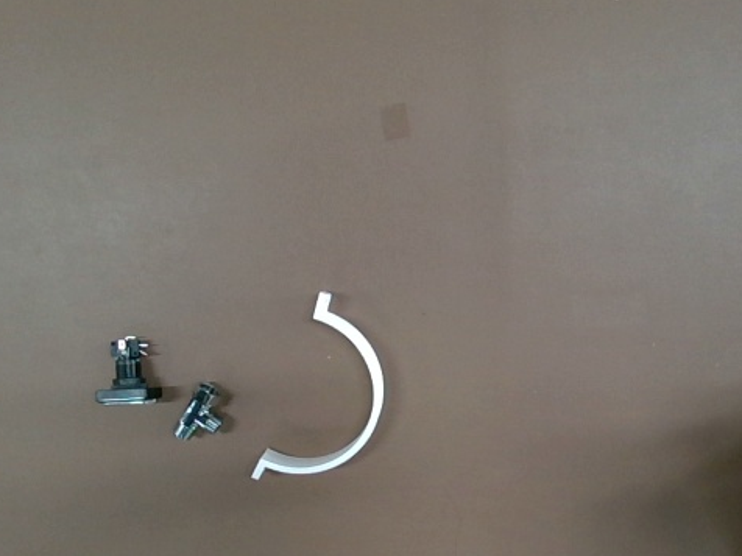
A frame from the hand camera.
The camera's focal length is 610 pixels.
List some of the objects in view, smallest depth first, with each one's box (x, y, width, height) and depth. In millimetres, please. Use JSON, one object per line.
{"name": "black metal fitting", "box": [95, 336, 67, 69], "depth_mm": 580}
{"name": "black metal fitting", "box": [175, 382, 48, 59], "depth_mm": 582}
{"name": "white curved plastic part", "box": [253, 291, 132, 189], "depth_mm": 589}

